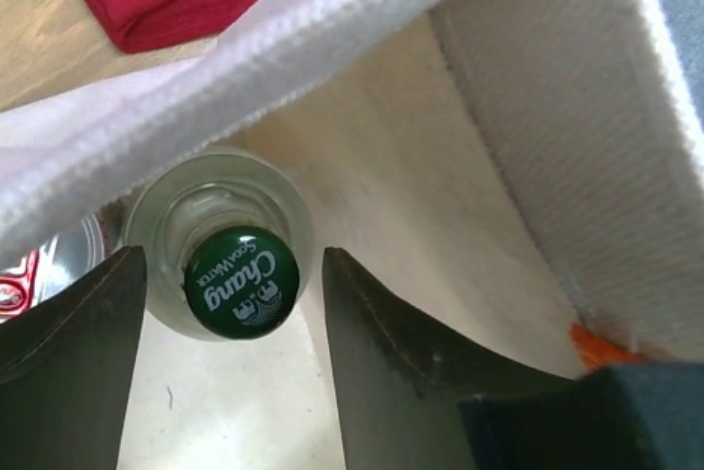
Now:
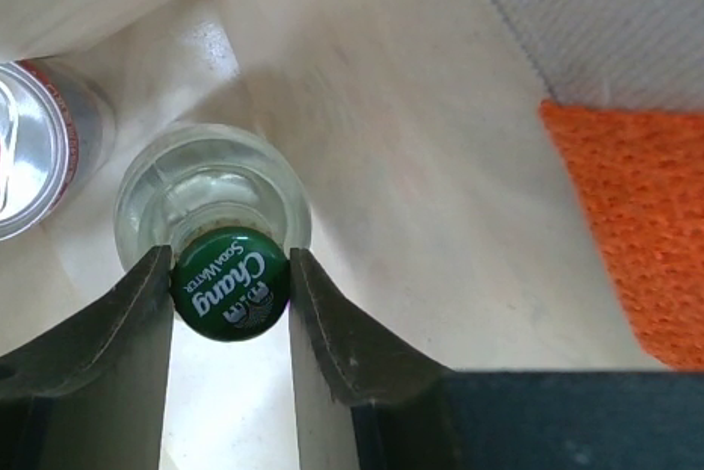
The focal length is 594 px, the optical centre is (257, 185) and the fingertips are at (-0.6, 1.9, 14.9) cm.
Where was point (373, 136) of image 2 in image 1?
[388, 259]
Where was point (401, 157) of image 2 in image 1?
[415, 286]
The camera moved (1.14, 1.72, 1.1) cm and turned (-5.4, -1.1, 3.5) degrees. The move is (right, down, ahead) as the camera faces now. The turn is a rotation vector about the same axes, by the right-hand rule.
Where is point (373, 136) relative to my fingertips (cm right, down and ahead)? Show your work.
Same point in image 1: (388, 259)
Lens distortion: small
Without the rotation = (388, 259) rotated by (5.4, 1.1, -3.5) degrees = (402, 194)
Disparity in y = 194 - 136 = 58 px
Pixels from centre = 194 - 185 = 9 px
Depth = (focal length * move down - pixels from centre * move ahead) / disparity = (594 * 1.72 - 9 * 1.1) / 58 = (1021.68 - 9.9) / 58 = 1011.78 / 58 = 17.4 cm
Right of the camera = (x - centre x) * depth / focal length = (373 - 257) * 17.4 / 594 = 3.4 cm
Down from the camera = (y - centre y) * depth / focal length = (136 - 185) * 17.4 / 594 = -1.4 cm
Offset = (right, down, depth) - fingertips = (3.4, -1.4, 17.4) - (-0.6, 1.9, 14.9) = (4.0, -3.3, 2.5) cm
If I closed now, would that point be between the fingertips? no
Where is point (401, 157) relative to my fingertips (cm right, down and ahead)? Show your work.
Same point in image 1: (415, 286)
Lens distortion: small
Without the rotation = (415, 286) rotated by (5.4, 1.1, -3.5) degrees = (430, 219)
Disparity in y = 219 - 157 = 62 px
Pixels from centre = 219 - 185 = 34 px
Depth = (focal length * move down - pixels from centre * move ahead) / disparity = (594 * 1.72 - 34 * 1.1) / 62 = (1021.68 - 37.4) / 62 = 984.28 / 62 = 15.9 cm
Right of the camera = (x - centre x) * depth / focal length = (401 - 257) * 15.9 / 594 = 3.9 cm
Down from the camera = (y - centre y) * depth / focal length = (157 - 185) * 15.9 / 594 = -0.7 cm
Offset = (right, down, depth) - fingertips = (3.9, -0.7, 15.9) - (-0.6, 1.9, 14.9) = (4.5, -2.6, 1.0) cm
If I closed now, would that point be between the fingertips? no
